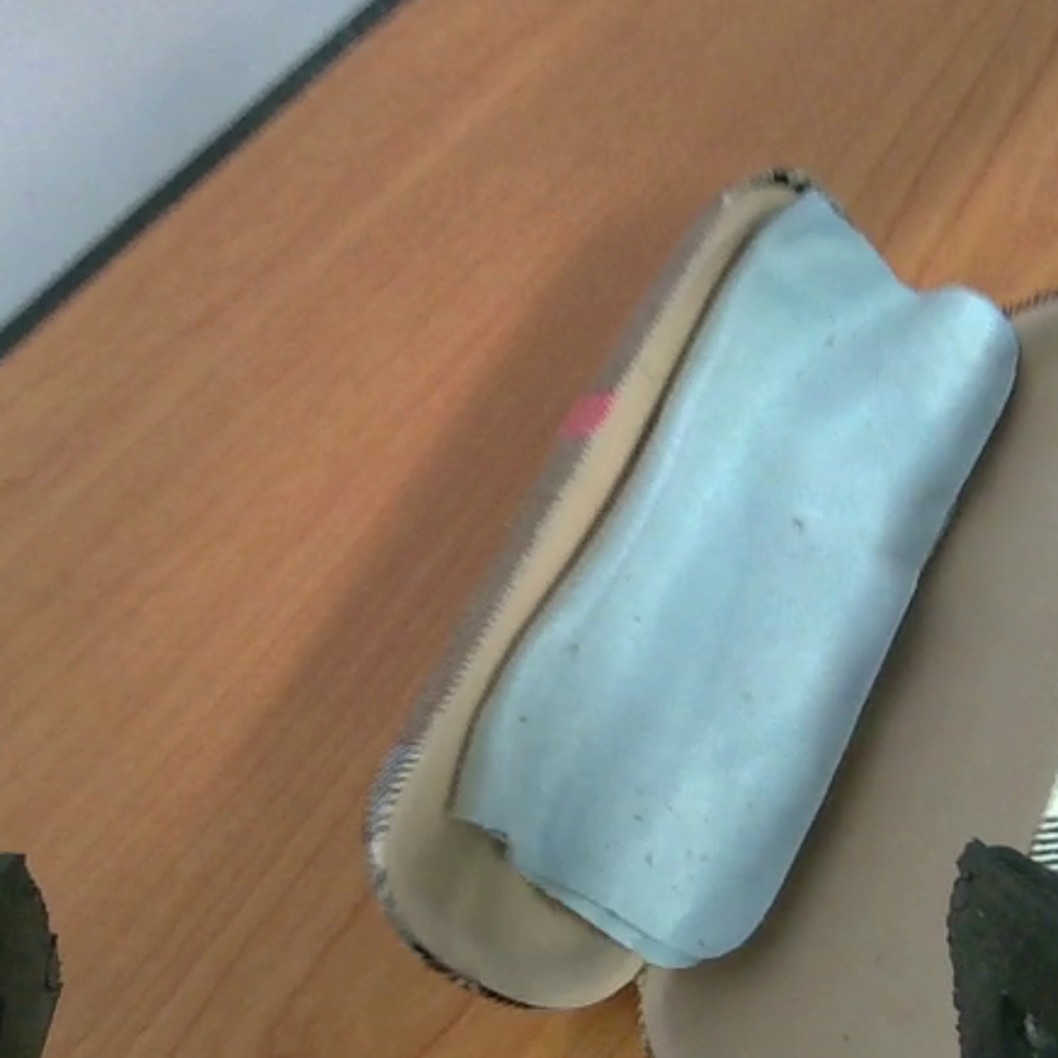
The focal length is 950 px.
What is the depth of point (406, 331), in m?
0.245
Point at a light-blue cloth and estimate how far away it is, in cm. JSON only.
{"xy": [663, 731], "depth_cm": 16.5}
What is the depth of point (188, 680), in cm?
21.6
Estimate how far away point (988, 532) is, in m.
0.169
